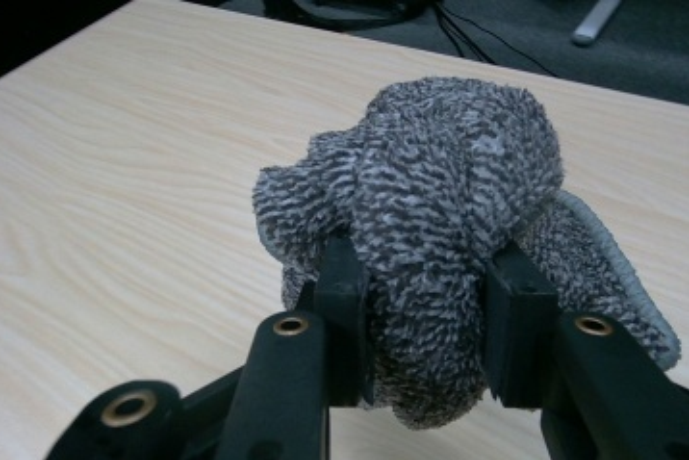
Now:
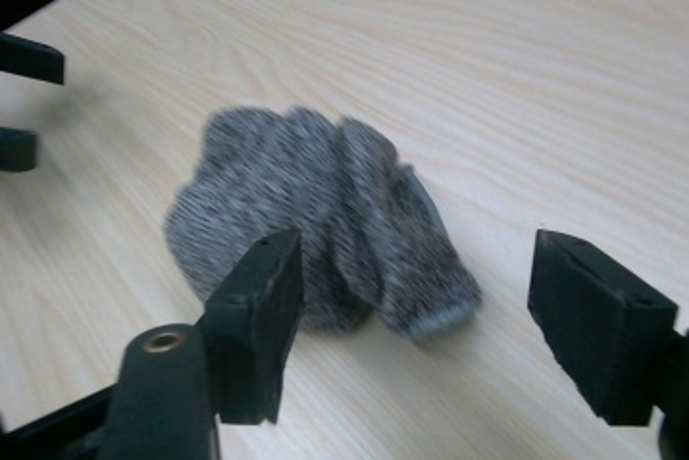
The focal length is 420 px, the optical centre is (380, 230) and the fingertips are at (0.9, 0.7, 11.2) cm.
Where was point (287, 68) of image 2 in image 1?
[56, 242]
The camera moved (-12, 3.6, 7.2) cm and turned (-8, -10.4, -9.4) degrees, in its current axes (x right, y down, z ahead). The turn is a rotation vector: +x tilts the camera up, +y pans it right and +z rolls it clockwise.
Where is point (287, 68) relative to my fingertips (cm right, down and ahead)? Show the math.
Same point in image 1: (56, 242)
Lens distortion: small
With the camera's turn undone = (56, 242) rotated by (8, 10.4, 9.4) degrees = (167, 143)
Shift in x = 167 - 287 = -120 px
Pixels from centre = 167 - 380 = -213 px
Depth = (focal length × move right - pixels from centre × move ahead) / shift = (420 × (-12) - (-213) × 7.2) / (-120) = (-5040 - (-1533.6)) / (-120) = -3506.4 / (-120) = 29.2 cm
Right of the camera = (x - centre x) × depth / focal length = (287 - 380) × 29.2 / 420 = -6.5 cm
Down from the camera = (y - centre y) × depth / focal length = (68 - 230) × 29.2 / 420 = -11.3 cm
From the fingertips = (right, down, depth) - fingertips = (-6.5, -11.3, 29.2) - (0.9, 0.7, 11.2) = (-7.4, -12.0, 18.0) cm
Between the fingers? no
